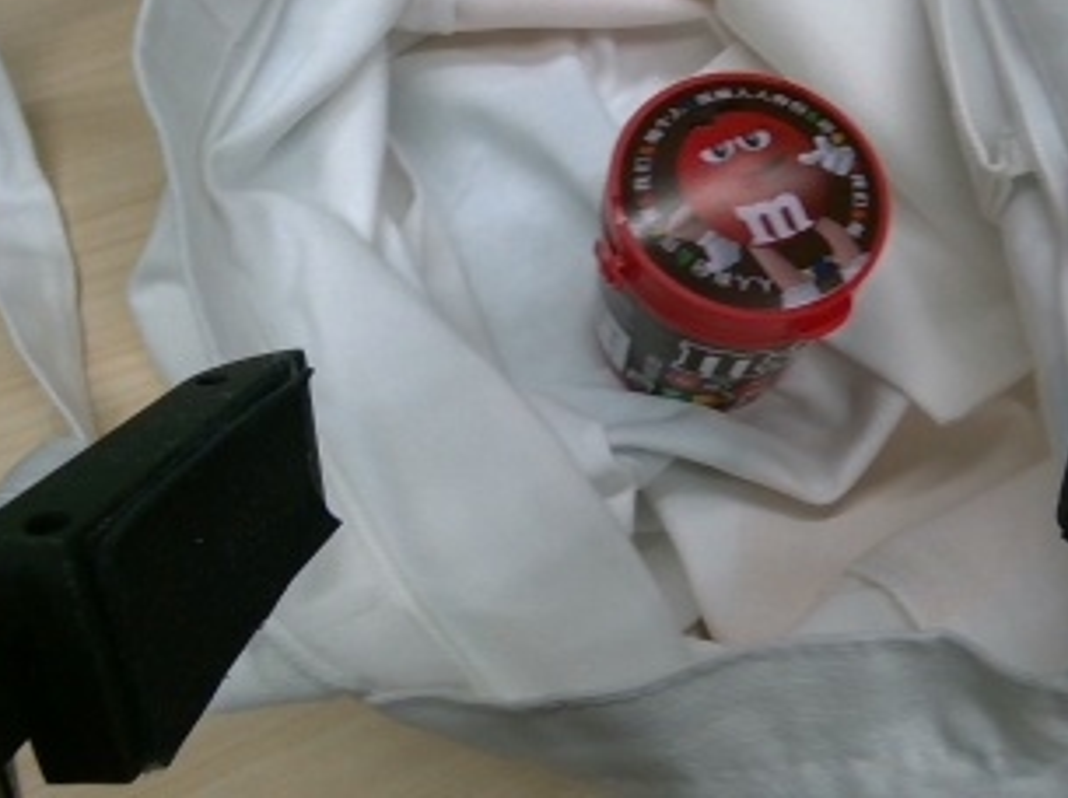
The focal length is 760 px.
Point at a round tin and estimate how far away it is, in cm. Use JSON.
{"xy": [747, 190], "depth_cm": 16.6}
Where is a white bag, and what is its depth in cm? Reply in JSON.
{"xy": [765, 600], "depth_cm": 19.5}
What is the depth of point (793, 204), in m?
0.166
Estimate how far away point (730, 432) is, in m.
0.197
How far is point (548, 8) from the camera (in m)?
0.255
